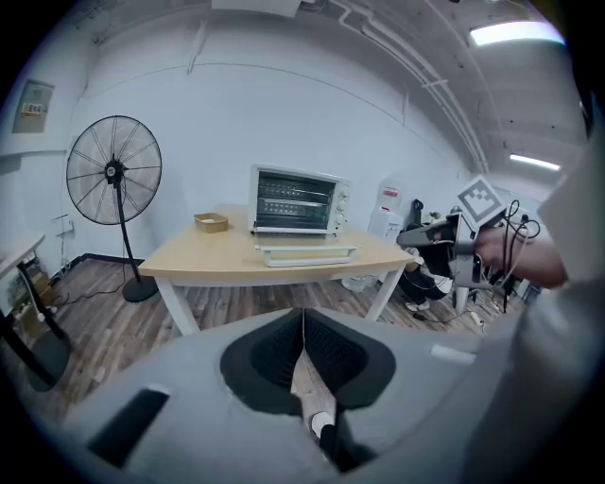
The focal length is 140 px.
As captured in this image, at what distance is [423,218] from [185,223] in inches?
142.06

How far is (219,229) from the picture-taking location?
0.537 meters

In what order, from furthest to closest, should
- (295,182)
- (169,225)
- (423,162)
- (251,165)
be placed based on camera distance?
(423,162) → (169,225) → (295,182) → (251,165)

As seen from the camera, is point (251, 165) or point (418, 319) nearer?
point (251, 165)

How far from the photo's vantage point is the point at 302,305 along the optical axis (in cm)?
123.0

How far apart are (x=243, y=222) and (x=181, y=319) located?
0.503 metres

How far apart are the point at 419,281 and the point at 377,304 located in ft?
3.040

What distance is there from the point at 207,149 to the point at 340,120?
1347mm

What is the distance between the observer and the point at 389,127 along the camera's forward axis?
1.397 meters

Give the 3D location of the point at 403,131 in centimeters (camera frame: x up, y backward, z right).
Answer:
(152.4, -147.1, 141.8)

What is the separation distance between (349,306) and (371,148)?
178.9 cm

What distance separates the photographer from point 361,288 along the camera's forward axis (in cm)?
145.7

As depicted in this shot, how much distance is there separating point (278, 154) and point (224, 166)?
0.500 metres

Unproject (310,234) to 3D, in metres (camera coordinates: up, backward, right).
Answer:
(0.023, -0.660, 0.038)

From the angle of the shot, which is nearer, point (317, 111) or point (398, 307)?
point (317, 111)

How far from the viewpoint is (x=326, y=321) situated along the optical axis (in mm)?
85

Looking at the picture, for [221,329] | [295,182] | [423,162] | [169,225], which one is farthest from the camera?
[423,162]

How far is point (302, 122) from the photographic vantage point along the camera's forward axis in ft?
3.741

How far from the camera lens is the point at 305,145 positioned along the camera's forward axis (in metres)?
1.234

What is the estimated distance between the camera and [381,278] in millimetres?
1605

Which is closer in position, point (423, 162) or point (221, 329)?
point (221, 329)

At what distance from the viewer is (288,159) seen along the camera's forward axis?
1.241 metres

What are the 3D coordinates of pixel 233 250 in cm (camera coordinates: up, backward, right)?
(-3.5, -41.7, -21.2)
